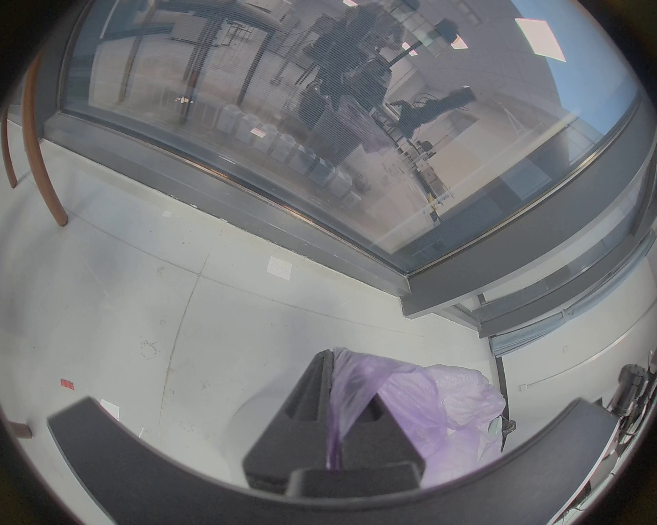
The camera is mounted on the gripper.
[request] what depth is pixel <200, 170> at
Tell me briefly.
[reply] 32.5cm from the camera.
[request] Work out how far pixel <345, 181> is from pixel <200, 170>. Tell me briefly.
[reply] About 34.0cm.
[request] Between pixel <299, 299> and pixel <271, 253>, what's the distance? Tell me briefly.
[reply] Estimated: 12.8cm.
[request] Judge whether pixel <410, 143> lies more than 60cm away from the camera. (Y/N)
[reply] N
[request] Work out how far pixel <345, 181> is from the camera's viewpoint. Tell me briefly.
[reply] Estimated at 38.9cm.
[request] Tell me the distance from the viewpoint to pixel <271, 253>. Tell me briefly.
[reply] The depth is 41.7cm.
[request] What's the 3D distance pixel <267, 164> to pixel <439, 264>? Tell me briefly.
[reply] About 62.0cm.
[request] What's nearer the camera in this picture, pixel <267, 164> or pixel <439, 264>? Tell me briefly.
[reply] It's pixel <267, 164>.
